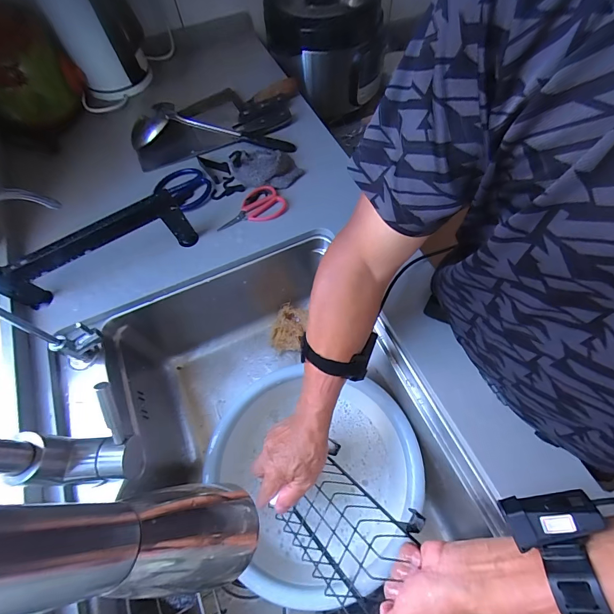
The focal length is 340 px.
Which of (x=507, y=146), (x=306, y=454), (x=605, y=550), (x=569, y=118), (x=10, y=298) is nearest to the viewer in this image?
(x=569, y=118)

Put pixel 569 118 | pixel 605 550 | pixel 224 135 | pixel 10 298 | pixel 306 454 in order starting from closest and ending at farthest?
pixel 569 118 → pixel 605 550 → pixel 306 454 → pixel 10 298 → pixel 224 135

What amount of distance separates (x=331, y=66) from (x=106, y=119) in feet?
1.704

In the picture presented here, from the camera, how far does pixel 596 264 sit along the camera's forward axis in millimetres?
184

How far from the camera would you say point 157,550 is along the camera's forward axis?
143 mm

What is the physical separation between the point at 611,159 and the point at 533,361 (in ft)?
0.575

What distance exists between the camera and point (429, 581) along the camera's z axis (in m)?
0.328

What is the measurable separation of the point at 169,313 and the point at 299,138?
427mm

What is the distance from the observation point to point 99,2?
2.161 ft

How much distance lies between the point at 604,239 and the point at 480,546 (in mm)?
317

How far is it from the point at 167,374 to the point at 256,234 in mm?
343

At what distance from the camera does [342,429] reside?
1.942ft

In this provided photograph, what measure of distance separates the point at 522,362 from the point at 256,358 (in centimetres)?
50.1

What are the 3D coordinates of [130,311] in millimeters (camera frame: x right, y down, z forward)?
(-276, 6, 533)

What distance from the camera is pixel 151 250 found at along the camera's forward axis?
1.866 ft

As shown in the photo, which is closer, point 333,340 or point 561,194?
point 561,194

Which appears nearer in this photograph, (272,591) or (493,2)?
(493,2)

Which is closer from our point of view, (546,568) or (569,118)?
(569,118)

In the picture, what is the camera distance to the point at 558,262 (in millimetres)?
202

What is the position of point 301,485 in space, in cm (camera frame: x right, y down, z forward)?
(-0.6, 23.2, 43.8)

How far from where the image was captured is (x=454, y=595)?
12.26 inches

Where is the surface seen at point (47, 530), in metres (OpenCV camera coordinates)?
(-0.082, 0.071, 0.108)

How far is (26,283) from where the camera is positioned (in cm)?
49.2
